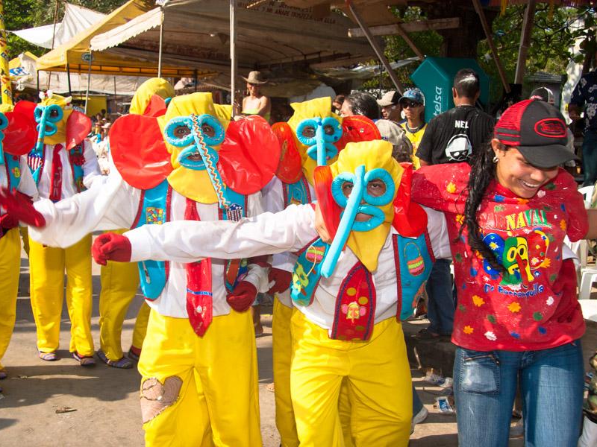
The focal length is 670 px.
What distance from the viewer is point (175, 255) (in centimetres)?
279

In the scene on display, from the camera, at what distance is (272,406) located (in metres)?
4.61

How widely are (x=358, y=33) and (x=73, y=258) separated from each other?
385 cm

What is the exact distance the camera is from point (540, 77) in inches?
793

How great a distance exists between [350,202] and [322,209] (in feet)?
0.47

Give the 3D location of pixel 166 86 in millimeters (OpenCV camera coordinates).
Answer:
(-950, -982, 4776)

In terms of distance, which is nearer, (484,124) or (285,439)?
(285,439)

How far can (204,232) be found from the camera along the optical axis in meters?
2.79

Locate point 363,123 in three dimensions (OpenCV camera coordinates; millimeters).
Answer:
(395, -614, 4075)

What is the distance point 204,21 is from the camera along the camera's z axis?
6.62 meters

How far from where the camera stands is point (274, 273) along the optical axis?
3.37 m

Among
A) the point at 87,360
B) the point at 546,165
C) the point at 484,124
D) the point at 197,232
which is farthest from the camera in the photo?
the point at 87,360

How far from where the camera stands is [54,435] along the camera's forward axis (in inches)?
163

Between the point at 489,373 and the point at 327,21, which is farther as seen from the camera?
the point at 327,21

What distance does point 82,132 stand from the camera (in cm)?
523

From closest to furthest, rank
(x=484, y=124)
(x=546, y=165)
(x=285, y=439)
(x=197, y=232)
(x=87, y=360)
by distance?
(x=546, y=165)
(x=197, y=232)
(x=285, y=439)
(x=484, y=124)
(x=87, y=360)

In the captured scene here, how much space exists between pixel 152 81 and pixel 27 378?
8.05ft

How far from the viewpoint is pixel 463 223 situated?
2.62 meters

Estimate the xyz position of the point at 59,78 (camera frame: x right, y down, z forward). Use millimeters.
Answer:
(-7136, -4331, 19867)

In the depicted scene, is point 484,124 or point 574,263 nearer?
point 574,263

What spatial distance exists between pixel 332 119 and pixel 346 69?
10785 millimetres

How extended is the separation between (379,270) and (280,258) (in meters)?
0.65

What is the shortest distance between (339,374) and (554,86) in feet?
68.8
